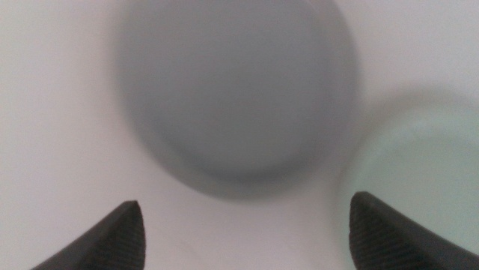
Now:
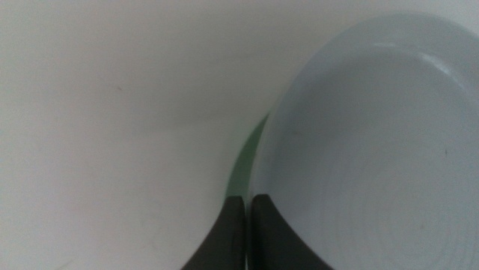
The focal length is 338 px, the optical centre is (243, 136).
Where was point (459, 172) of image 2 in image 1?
out of view
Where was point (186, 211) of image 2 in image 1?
[314, 231]
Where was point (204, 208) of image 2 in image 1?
[326, 228]
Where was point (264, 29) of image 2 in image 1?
[358, 87]
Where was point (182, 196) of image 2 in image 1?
[310, 220]
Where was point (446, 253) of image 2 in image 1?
out of view
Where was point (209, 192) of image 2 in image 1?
[328, 217]
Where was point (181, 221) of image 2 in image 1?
[311, 237]
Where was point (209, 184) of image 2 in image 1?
[328, 211]
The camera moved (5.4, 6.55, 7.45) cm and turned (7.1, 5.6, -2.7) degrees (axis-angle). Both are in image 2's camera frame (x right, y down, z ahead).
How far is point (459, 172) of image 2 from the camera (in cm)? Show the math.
Same point in image 1: out of view, so can't triangulate
Depth by eye ≈ 18.3 cm
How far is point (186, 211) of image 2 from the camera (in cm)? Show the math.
Same point in image 1: (314, 231)
Lens distortion: small
Without the rotation = (314, 231) rotated by (-7.1, -5.6, 2.7) degrees = (277, 279)
Shift in x = 277 − 186 = 91 px
Pixels from centre = 277 − 243 = 34 px
Depth = (focal length × move right − pixels from centre × move ahead) / shift = (338 × 5.4 − 34 × 7.45) / 91 = (1825.2 − 253.3) / 91 = 1571.9 / 91 = 17.3 cm
